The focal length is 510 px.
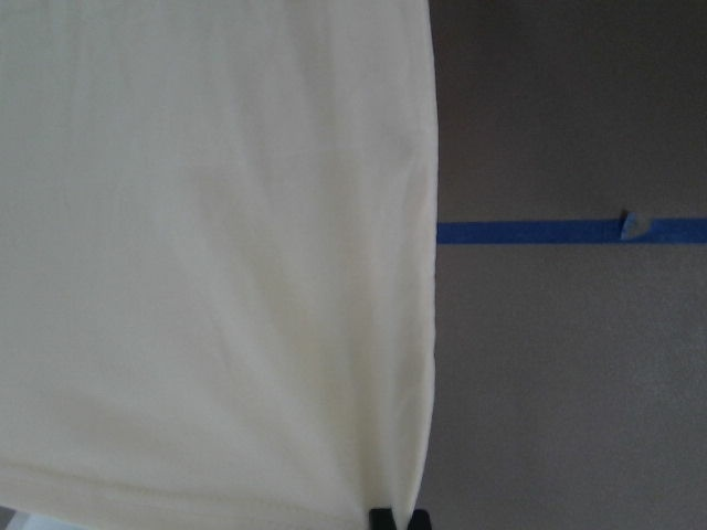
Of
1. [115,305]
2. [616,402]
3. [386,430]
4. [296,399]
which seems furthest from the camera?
[115,305]

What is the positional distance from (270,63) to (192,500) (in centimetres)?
19.5

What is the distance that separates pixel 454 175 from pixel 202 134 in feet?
0.374

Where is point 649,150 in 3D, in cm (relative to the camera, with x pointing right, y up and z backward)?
(10.5, 4.0, -18.2)

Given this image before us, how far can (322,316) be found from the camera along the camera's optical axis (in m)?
0.196

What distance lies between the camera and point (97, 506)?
25.0 cm

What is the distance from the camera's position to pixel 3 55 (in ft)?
0.818

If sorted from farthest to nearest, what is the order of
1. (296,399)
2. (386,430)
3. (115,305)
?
(115,305)
(296,399)
(386,430)

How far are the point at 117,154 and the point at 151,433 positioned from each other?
135 millimetres

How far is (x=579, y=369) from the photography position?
8.96 inches

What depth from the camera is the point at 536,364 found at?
0.234 m

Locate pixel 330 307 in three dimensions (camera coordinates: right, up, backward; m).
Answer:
(-0.009, -0.017, -0.194)

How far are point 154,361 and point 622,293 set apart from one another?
213 mm

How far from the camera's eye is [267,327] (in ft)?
0.706

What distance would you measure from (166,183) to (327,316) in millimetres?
109

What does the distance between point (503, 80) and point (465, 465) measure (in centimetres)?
19.5

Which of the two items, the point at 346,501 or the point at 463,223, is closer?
the point at 346,501

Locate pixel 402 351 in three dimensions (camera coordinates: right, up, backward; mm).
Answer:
(16, -30, -174)

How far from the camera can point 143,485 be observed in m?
0.244

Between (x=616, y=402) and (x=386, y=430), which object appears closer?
(x=386, y=430)

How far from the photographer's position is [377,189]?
197mm

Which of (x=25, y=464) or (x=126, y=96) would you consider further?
(x=25, y=464)

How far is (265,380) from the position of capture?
0.698 ft
